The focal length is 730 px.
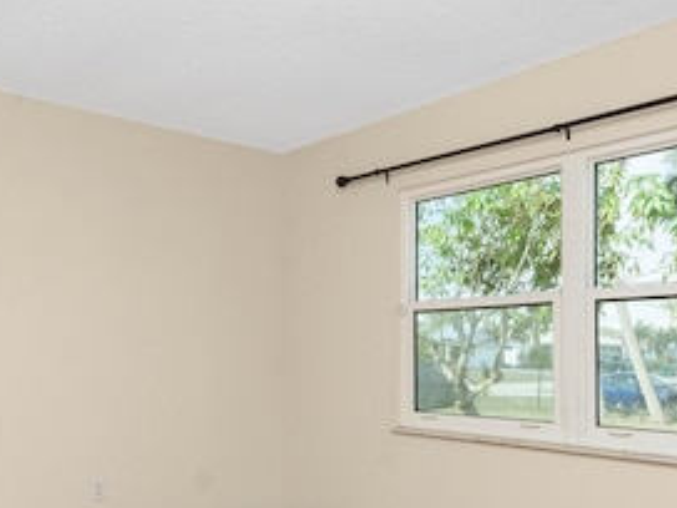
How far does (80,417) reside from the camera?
156 inches

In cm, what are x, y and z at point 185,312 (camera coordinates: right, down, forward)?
(-97, 38, 452)

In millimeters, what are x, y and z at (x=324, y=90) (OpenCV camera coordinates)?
(-89, -849, 4052)

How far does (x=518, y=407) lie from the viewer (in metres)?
3.77

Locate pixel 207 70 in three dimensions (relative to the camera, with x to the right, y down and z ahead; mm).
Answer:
(-663, -890, 3732)

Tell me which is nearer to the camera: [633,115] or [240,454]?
[633,115]

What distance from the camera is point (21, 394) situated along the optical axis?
373 cm

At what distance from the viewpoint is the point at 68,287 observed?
13.1ft

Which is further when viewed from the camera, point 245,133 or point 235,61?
point 245,133

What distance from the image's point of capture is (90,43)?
3362 millimetres

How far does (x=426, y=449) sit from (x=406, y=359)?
542 mm

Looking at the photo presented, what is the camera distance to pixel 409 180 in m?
4.36

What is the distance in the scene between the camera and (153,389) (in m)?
4.29

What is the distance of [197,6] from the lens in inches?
120

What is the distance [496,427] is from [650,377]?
0.83 metres

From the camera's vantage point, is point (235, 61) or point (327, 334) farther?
point (327, 334)

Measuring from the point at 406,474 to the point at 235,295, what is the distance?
5.31ft

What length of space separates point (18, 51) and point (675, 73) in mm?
2882

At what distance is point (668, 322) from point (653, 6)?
4.26 feet

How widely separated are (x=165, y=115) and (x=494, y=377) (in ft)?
7.92

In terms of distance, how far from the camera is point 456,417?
13.3 ft
